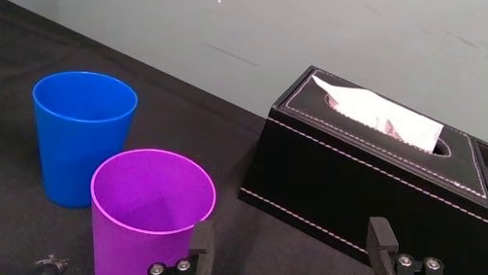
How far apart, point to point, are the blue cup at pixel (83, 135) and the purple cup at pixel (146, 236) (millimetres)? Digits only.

92

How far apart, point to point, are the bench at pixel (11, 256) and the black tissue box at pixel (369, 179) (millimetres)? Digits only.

238

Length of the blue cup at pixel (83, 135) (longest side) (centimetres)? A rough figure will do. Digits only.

10

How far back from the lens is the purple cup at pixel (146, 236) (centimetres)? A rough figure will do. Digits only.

17

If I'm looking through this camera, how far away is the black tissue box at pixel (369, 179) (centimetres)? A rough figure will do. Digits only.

28

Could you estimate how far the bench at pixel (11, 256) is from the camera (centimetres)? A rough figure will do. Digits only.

23

